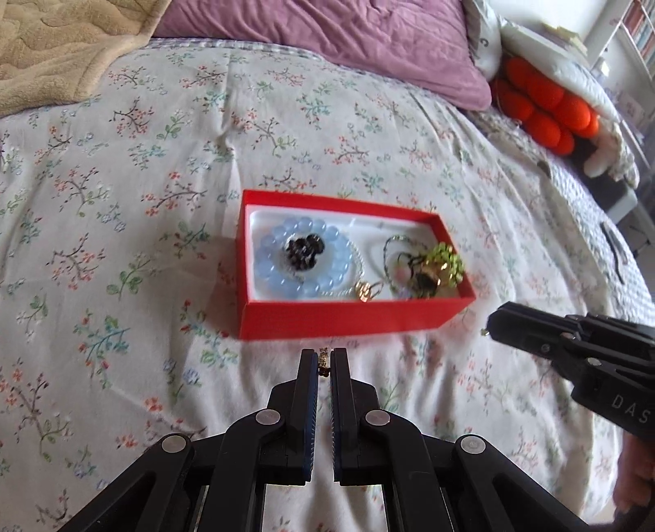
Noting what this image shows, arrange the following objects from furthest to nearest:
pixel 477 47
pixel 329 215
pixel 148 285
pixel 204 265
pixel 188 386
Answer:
pixel 477 47
pixel 329 215
pixel 204 265
pixel 148 285
pixel 188 386

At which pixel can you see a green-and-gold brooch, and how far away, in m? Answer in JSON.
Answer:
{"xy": [444, 264], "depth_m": 0.233}

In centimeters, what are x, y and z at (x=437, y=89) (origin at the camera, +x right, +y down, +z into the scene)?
(26.4, -44.9, 58.8)

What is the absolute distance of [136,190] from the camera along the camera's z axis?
0.230 meters

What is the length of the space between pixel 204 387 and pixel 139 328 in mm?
62

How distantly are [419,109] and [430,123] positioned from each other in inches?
1.61

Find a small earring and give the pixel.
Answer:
(324,360)

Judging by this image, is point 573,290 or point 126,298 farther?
point 573,290

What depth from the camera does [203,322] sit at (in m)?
0.195

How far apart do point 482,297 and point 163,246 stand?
31.9 cm

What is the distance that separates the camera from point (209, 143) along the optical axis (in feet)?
0.971

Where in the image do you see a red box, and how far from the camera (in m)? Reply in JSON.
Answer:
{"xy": [348, 317], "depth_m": 0.202}

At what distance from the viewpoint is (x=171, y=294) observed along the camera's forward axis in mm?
196

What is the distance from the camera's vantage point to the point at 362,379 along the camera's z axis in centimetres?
21.7

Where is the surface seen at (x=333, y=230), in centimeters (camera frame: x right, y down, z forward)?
(0.4, -3.5, 23.4)

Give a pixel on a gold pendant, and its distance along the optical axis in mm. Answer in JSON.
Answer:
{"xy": [365, 289], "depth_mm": 221}

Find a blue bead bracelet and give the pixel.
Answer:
(305, 264)

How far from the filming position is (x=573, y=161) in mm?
721

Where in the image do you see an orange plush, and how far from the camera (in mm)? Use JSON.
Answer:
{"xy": [545, 107], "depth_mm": 610}

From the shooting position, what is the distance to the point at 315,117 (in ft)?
1.153

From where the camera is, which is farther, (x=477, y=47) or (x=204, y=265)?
(x=477, y=47)

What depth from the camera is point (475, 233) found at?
364 mm

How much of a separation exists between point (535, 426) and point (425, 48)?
75.3 cm
